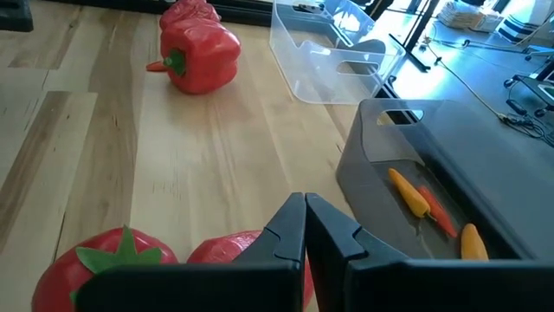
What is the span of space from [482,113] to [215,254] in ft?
9.571

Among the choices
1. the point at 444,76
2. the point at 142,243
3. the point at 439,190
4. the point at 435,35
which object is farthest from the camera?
the point at 435,35

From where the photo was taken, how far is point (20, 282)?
170 mm

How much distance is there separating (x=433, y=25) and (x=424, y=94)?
1.996m

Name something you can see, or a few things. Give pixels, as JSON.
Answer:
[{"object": "tomato", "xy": [113, 261]}]

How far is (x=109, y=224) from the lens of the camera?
0.205 m

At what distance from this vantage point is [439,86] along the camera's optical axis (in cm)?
264.8

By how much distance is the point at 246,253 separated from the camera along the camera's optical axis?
0.062m

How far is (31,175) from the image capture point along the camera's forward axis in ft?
0.713

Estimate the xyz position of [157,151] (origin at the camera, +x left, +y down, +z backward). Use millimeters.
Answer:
(117, -6, -262)

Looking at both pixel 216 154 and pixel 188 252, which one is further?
pixel 216 154

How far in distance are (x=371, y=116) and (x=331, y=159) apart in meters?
0.067

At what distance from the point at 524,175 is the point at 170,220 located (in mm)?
300

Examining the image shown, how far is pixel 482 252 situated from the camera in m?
0.242

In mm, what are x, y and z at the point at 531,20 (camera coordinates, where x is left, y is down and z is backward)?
(-3387, -1882, -3832)

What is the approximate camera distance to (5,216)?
0.193 m

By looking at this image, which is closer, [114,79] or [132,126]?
[132,126]

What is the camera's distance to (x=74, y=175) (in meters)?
0.226
